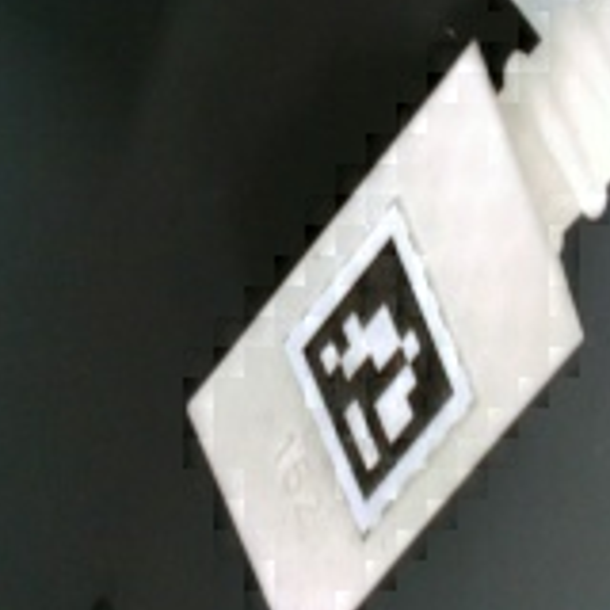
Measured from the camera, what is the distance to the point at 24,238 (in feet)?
0.481

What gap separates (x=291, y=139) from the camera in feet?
0.460

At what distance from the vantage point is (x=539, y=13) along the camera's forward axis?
13.4cm

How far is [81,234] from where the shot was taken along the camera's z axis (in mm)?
145

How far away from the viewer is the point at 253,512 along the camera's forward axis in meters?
0.111

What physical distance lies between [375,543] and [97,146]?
0.084 meters

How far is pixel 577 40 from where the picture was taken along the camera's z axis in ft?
0.349

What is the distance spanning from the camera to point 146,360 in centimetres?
14.5

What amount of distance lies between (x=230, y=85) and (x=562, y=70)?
7.2cm

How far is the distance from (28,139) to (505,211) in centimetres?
10.8

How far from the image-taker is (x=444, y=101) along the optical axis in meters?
0.104

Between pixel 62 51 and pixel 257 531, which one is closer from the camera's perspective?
pixel 257 531

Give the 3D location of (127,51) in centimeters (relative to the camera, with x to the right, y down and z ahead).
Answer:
(-4.0, -3.3, 14.2)

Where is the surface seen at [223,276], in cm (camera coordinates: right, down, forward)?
(-1.9, -0.4, 14.3)

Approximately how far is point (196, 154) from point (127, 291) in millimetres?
25

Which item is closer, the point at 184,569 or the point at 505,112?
the point at 505,112

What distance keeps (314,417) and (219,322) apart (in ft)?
0.138

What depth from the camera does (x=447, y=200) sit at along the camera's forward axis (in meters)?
0.105

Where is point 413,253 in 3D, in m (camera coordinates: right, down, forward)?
(0.019, -0.005, 0.106)

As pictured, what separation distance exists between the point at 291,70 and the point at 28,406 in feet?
0.253

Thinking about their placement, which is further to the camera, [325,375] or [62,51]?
[62,51]
